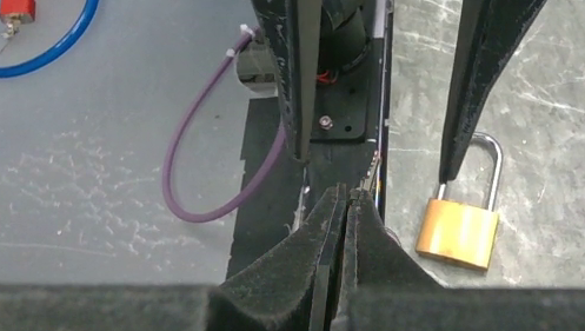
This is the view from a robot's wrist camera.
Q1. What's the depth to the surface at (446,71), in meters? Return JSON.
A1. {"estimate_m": 0.46}

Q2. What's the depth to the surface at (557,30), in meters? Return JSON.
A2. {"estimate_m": 0.45}

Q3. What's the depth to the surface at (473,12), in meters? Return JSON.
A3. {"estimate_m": 0.15}

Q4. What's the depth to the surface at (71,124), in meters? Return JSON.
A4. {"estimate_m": 0.55}

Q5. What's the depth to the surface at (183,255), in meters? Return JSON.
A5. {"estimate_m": 0.45}

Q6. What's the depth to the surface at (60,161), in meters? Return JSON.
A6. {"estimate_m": 0.54}

